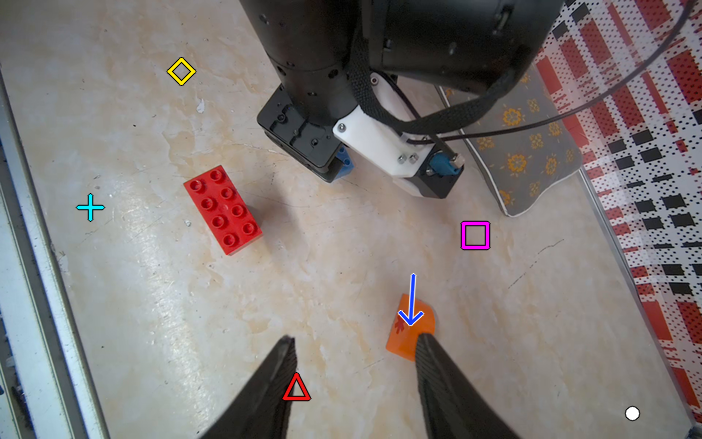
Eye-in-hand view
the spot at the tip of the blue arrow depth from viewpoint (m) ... 0.273
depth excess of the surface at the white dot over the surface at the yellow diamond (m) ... 0.096
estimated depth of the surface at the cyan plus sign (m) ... 0.240
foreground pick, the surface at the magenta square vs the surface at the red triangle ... surface at the red triangle
